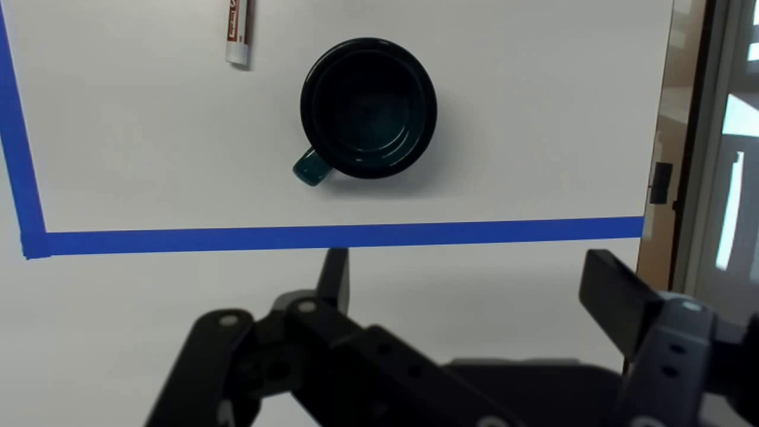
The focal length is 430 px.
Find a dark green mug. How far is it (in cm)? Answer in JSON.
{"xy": [367, 95], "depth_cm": 40.0}
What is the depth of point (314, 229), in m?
0.44
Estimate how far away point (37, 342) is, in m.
0.45
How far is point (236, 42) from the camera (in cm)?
37.7
